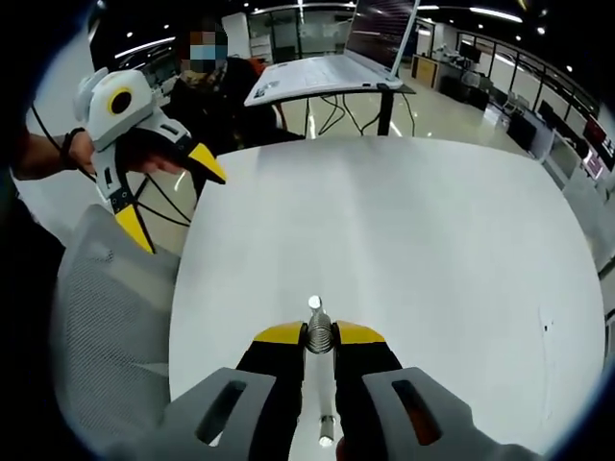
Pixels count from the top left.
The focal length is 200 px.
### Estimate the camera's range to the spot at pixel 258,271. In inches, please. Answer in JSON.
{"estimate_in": 9.8}

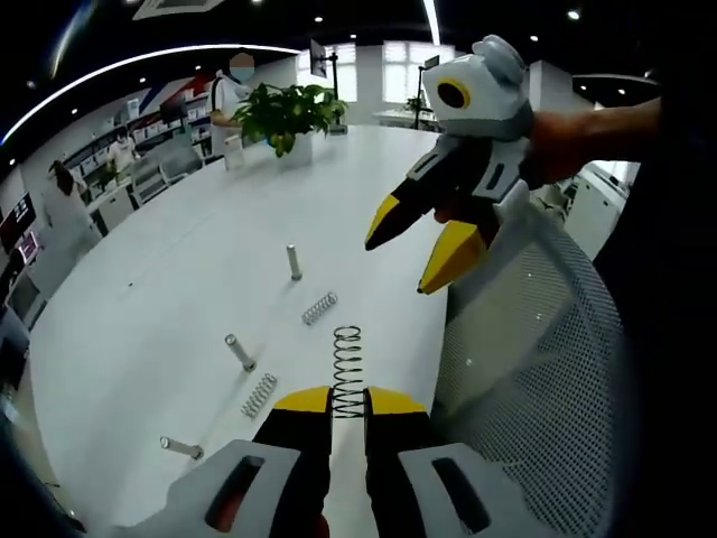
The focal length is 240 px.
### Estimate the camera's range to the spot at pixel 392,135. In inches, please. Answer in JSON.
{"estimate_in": 50.4}

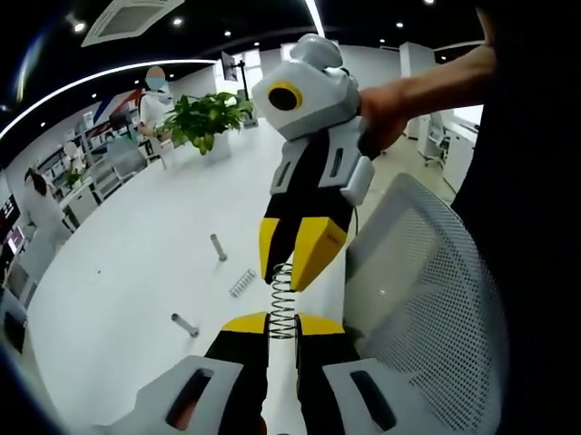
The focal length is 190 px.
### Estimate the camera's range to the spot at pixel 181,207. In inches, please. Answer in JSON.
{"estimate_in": 19.9}

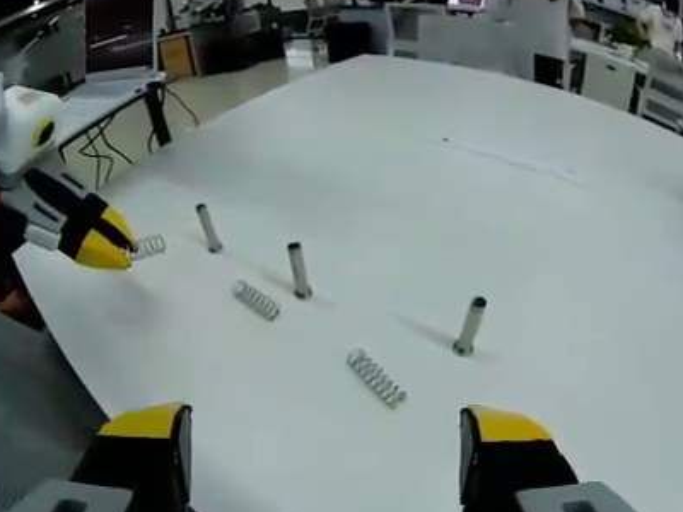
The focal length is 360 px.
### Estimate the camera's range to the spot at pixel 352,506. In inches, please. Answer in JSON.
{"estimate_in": 7.5}

